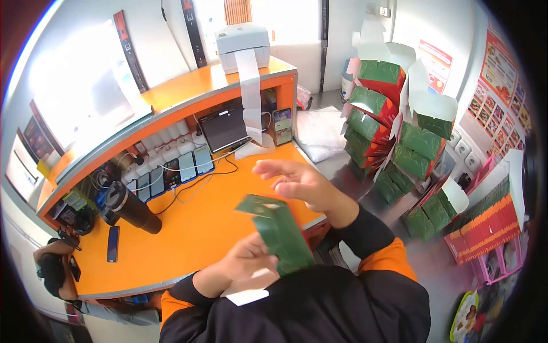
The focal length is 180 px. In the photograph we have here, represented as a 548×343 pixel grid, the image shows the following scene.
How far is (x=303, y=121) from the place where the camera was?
2.553 feet

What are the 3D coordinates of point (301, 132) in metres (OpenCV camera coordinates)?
(0.148, -0.185, 0.750)

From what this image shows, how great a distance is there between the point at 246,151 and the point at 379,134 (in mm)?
492

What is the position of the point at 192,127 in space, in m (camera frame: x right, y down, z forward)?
(-0.379, -0.234, 0.803)

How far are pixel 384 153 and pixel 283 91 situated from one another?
41.7cm

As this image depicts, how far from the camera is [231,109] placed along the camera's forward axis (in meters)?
0.69

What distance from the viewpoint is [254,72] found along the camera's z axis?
47.5 cm

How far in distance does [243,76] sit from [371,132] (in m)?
0.41

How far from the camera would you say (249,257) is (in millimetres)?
239

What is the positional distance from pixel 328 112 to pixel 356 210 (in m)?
0.70

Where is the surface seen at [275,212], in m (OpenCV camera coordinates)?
(0.009, 0.051, 0.235)

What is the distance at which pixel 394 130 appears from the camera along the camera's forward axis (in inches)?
13.47

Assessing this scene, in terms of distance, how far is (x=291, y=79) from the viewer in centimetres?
53.7

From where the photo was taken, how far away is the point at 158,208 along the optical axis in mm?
574

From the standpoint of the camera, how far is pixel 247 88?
497 mm

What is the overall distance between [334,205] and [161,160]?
2.529 feet

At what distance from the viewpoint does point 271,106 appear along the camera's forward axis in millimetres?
813
